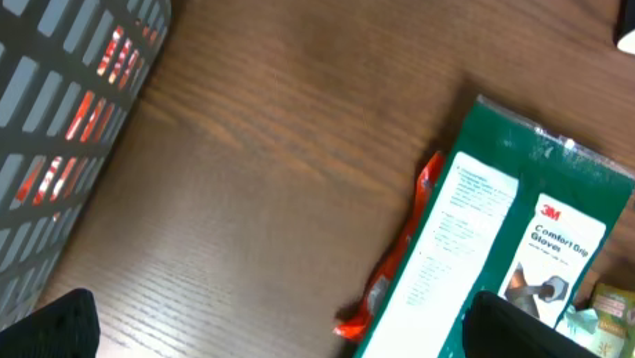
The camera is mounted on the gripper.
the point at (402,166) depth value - 15 inches.
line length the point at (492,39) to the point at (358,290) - 10 inches.
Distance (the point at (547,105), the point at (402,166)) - 5 inches.
